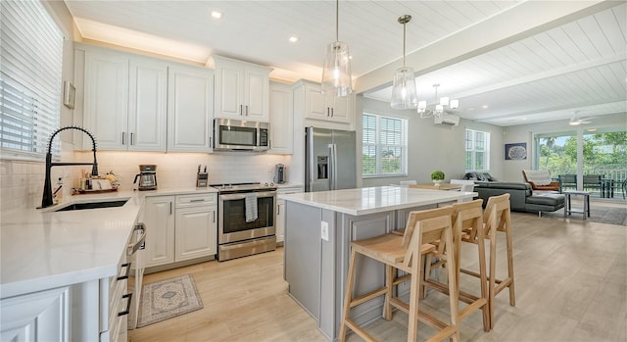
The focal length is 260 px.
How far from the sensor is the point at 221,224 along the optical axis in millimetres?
3203

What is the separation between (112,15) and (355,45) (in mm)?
2703

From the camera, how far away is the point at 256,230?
3.43 m

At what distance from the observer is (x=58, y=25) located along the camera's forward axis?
89.4 inches

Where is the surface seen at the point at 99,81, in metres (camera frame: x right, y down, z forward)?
(-2.34, -0.97, 2.81)

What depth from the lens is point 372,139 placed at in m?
5.93

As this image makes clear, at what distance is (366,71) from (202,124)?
8.82 ft

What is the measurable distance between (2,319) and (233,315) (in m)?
1.64

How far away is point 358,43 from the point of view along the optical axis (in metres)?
3.30

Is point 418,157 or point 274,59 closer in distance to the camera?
point 274,59

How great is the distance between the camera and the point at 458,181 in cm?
533

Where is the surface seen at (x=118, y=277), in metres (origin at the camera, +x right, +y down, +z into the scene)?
(-0.79, 0.43, 1.04)

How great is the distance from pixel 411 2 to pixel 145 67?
9.84ft

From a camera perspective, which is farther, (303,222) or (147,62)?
(147,62)

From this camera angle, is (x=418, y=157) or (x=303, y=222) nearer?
(x=303, y=222)

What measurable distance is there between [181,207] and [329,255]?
2014mm

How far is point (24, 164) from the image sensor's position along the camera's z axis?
1.69 metres

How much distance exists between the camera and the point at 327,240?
1.85 m

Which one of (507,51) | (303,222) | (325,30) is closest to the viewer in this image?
(303,222)

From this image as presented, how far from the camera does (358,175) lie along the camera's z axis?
191 inches

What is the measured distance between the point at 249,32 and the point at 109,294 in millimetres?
2980

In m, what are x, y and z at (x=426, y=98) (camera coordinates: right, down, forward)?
(2.58, -1.66, 5.89)

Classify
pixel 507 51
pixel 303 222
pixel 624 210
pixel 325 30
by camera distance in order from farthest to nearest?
pixel 624 210, pixel 507 51, pixel 325 30, pixel 303 222
